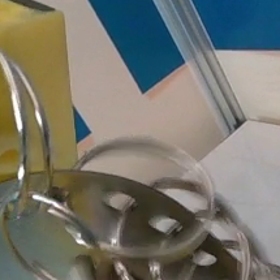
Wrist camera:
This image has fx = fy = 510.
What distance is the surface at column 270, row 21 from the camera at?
The surface at column 270, row 21 sits about 707 millimetres away.

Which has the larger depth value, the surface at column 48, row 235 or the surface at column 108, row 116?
I think the surface at column 108, row 116.

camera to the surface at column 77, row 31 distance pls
793 millimetres or so.

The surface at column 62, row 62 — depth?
It's 100 millimetres away.

